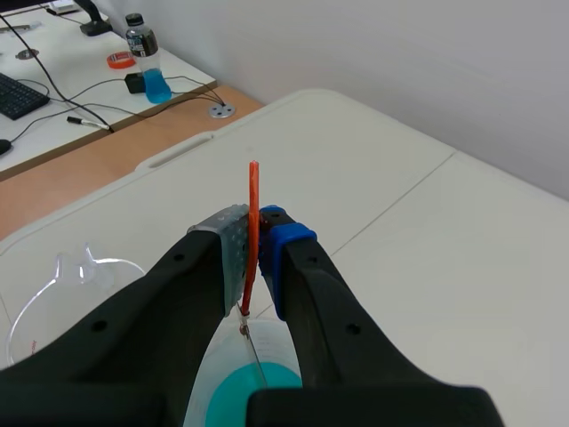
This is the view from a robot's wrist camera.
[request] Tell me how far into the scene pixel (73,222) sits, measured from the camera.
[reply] Along the camera's viewing axis, pixel (73,222) is 403 millimetres out.
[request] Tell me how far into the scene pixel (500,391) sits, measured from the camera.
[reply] Along the camera's viewing axis, pixel (500,391) is 275 millimetres out.
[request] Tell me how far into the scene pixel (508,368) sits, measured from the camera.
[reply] Along the camera's viewing axis, pixel (508,368) is 286 millimetres out.
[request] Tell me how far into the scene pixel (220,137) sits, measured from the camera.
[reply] Along the camera's viewing axis, pixel (220,137) is 504 millimetres out.
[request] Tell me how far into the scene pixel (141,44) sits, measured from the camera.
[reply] Along the camera's viewing axis, pixel (141,44) is 852 millimetres out.
